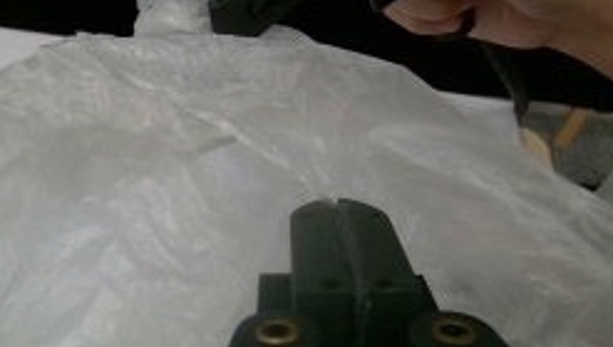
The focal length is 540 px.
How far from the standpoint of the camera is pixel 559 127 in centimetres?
149.4

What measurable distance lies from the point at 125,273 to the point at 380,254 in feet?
0.70

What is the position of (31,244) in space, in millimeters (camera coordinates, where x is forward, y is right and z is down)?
(280, -148, 38)

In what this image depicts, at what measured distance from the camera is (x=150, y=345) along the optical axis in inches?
9.99

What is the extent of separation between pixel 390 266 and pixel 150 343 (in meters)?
0.20

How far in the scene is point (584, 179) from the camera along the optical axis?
4.497ft

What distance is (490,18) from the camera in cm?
28.1

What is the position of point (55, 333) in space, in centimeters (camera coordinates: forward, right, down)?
(25.3, -12.3, 7.8)

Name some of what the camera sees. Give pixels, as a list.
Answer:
- bag [130, 221]

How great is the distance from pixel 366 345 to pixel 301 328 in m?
0.01

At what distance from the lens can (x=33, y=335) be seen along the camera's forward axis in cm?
25.2

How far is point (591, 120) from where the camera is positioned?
155.6 centimetres

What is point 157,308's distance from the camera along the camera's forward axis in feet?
0.87

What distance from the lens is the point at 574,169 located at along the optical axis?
139.8cm

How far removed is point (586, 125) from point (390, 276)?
1646 mm
